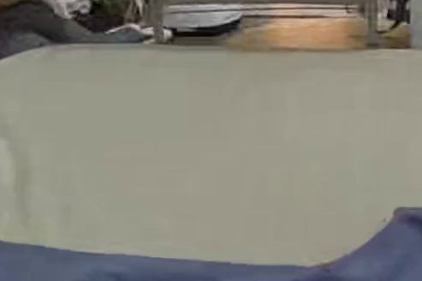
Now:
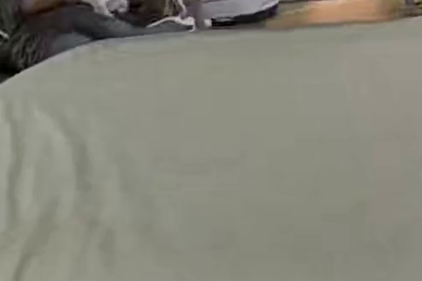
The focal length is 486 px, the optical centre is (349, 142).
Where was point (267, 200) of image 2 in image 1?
[215, 237]
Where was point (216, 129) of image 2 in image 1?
[166, 153]
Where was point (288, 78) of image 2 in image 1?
[245, 103]
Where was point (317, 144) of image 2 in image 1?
[270, 179]
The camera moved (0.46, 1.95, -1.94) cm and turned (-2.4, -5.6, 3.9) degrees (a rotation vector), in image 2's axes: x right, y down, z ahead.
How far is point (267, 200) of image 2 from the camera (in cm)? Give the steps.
Same point in image 1: (215, 237)
Lens distortion: too large to triangulate
Estimated depth ≈ 45.6 cm
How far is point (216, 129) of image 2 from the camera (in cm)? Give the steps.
Same point in image 1: (166, 153)
Lens distortion: too large to triangulate
Estimated depth ≈ 63.1 cm
